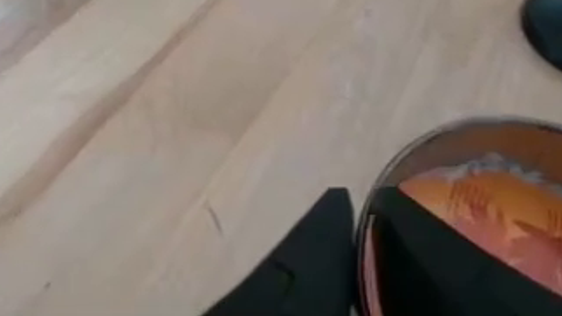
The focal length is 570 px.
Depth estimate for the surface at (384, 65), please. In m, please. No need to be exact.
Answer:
0.20 m
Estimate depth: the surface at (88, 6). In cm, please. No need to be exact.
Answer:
20 cm
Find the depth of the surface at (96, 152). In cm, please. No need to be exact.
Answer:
17 cm
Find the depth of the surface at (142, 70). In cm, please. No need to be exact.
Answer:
19 cm
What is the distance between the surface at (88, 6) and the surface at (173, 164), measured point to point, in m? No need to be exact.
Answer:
0.07 m
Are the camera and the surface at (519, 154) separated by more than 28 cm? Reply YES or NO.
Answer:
NO
